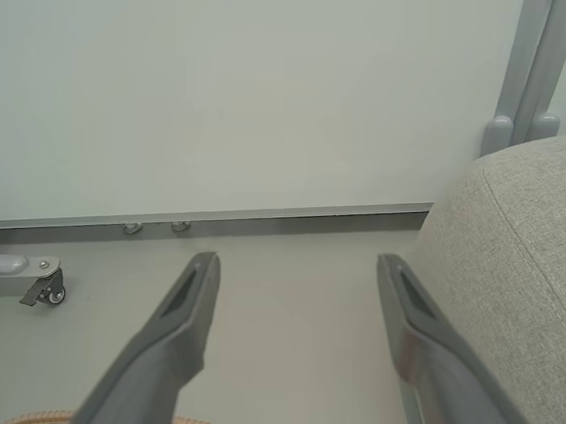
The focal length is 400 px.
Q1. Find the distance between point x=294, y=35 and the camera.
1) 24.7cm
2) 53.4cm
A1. 2

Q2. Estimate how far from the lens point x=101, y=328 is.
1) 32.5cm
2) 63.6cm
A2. 2

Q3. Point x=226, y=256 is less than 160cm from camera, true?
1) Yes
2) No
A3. 1

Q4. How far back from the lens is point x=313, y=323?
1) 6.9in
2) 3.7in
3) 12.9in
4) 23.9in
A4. 4

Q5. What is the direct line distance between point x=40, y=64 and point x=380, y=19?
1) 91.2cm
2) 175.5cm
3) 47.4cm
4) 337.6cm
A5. 3

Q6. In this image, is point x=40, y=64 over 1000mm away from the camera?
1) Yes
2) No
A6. 2

